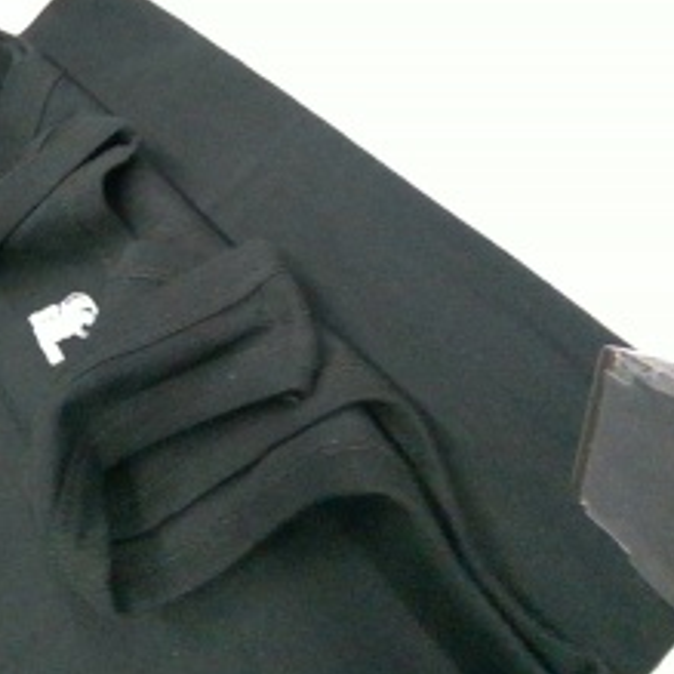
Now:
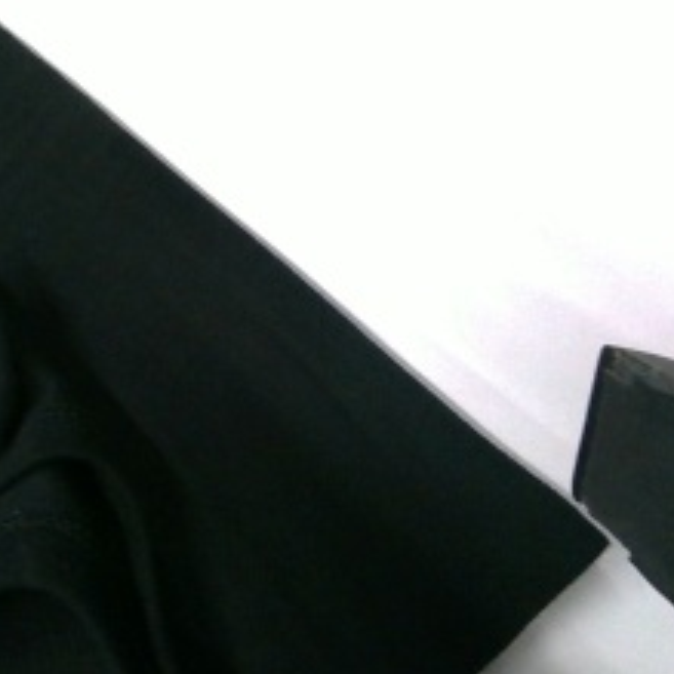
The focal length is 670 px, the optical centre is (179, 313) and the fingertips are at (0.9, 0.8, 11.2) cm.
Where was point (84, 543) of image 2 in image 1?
[401, 464]
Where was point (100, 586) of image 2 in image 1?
[421, 497]
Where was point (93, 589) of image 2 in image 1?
[419, 497]
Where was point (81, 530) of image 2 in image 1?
[394, 455]
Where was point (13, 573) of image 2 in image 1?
[352, 483]
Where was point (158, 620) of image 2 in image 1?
[461, 529]
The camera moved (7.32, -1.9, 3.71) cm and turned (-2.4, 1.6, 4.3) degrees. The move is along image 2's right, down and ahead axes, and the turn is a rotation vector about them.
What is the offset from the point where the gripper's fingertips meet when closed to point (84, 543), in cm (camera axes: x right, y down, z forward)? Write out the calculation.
Same point in image 1: (401, 464)
Lens distortion: small
Corrected for the turn = (401, 464) rotated by (2.4, -1.6, -4.3) degrees = (388, 418)
Parallax in x = 388 - 84 = 304 px
Pixels from centre = 388 - 179 = 209 px
Depth = (focal length · move right - pixels from centre · move ahead) / parallax = (670 · 7.32 - 209 · 3.71) / 304 = (4904.4 - 775.39) / 304 = 4129.01 / 304 = 13.6 cm
Right of the camera = (x - centre x) · depth / focal length = (84 - 179) · 13.6 / 670 = -1.9 cm
Down from the camera = (y - centre y) · depth / focal length = (543 - 313) · 13.6 / 670 = 4.7 cm
Offset = (right, down, depth) - fingertips = (-1.9, 4.7, 13.6) - (0.9, 0.8, 11.2) = (-2.8, 3.9, 2.4) cm
Between the fingers? no
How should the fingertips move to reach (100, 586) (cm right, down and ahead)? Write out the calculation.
Same point in image 1: (421, 497)
Lens distortion: small
Corrected for the turn = (421, 497) rotated by (2.4, -1.6, -4.3) degrees = (410, 448)
Parallax in x = 410 - 100 = 310 px
Pixels from centre = 410 - 179 = 231 px
Depth = (focal length · move right - pixels from centre · move ahead) / parallax = (670 · 7.32 - 231 · 3.71) / 310 = (4904.4 - 857.01) / 310 = 4047.39 / 310 = 13.1 cm
Right of the camera = (x - centre x) · depth / focal length = (100 - 179) · 13.1 / 670 = -1.5 cm
Down from the camera = (y - centre y) · depth / focal length = (586 - 313) · 13.1 / 670 = 5.3 cm
Offset = (right, down, depth) - fingertips = (-1.5, 5.3, 13.1) - (0.9, 0.8, 11.2) = (-2.4, 4.5, 1.9) cm
Between the fingers? no
